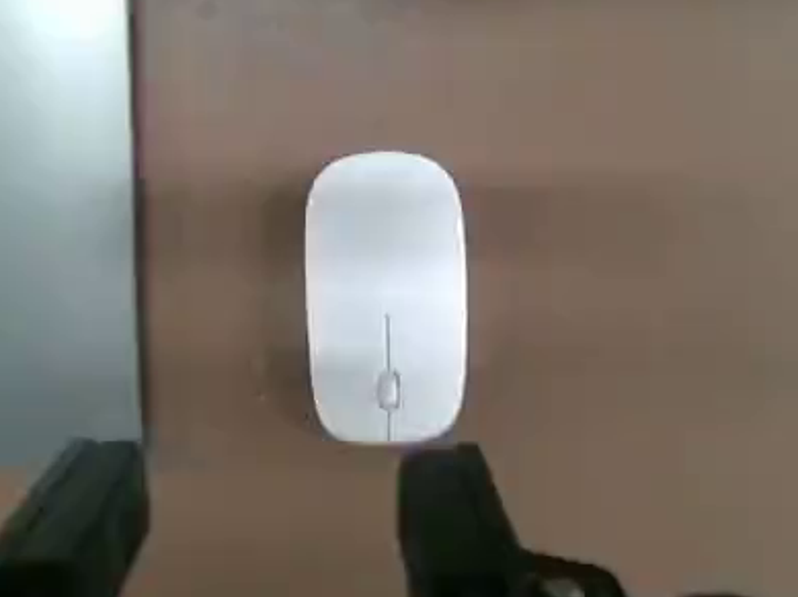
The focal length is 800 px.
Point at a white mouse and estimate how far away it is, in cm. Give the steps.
Position in the image: (384, 220)
Endpoints: (386, 152), (386, 444)
Span in pixels = 444 - 152 = 292 px
Real span ≈ 11.2 cm
Distance from the camera = focal length * real span / span in pixels = 800 * 11.2 / 292 = 30.7 cm
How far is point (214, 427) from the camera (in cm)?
31.4
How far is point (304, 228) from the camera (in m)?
0.292
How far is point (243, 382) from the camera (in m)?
0.311
